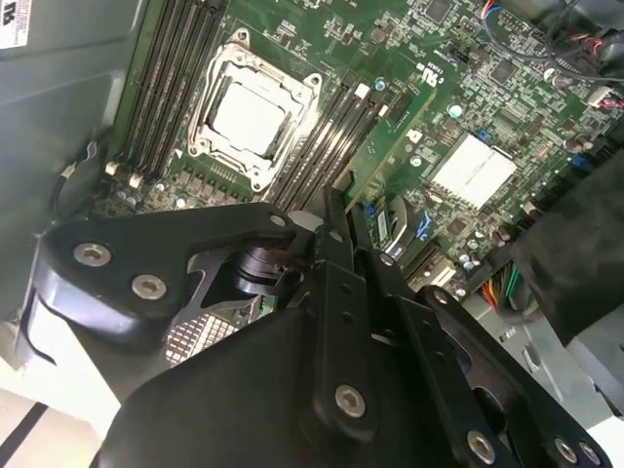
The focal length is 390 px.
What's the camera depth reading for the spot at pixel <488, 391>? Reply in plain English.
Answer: The camera sees the spot at pixel <488, 391> at a depth of 3.9 in.
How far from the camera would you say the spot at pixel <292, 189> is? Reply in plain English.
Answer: Measured from the camera, the spot at pixel <292, 189> is 12.0 in away.
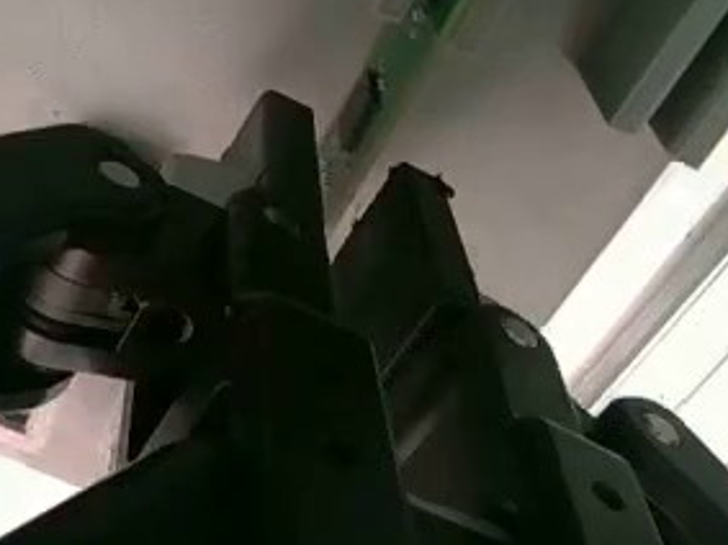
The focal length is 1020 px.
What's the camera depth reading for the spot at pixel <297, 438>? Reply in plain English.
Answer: The camera sees the spot at pixel <297, 438> at a depth of 3.3 in.
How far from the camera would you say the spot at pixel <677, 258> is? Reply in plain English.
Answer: Measured from the camera, the spot at pixel <677, 258> is 7.4 in away.
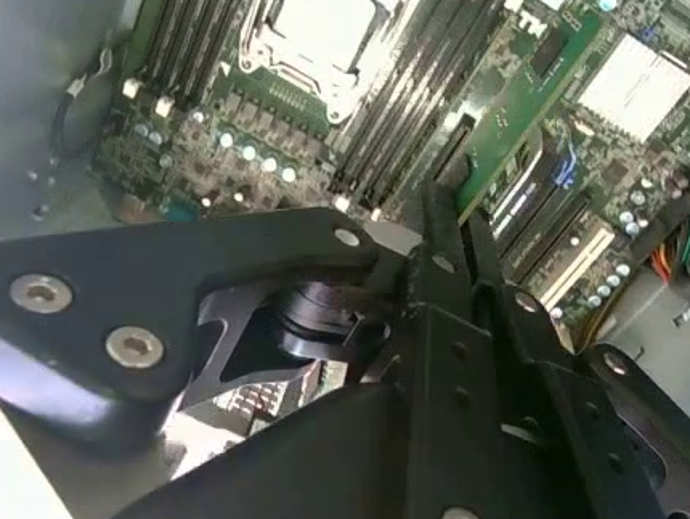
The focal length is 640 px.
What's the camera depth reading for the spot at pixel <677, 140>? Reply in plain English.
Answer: The camera sees the spot at pixel <677, 140> at a depth of 13.2 in.
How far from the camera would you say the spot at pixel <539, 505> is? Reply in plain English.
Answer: Measured from the camera, the spot at pixel <539, 505> is 3.2 in away.
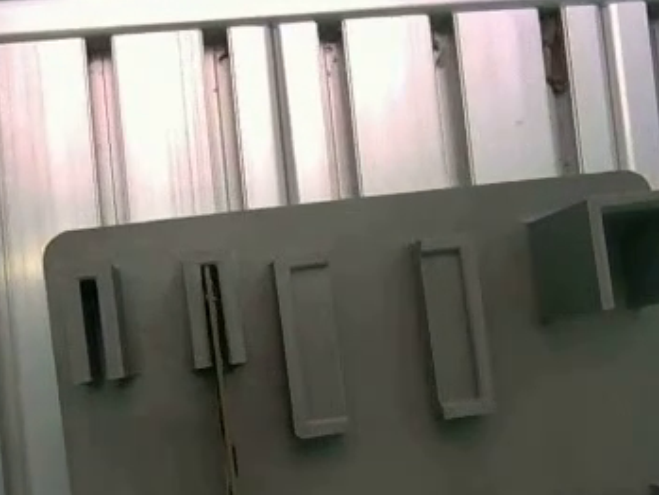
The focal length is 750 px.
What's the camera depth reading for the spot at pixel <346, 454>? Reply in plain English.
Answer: The camera sees the spot at pixel <346, 454> at a depth of 9.5 in.
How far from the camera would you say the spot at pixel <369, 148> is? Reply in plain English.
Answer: Measured from the camera, the spot at pixel <369, 148> is 10.5 in away.
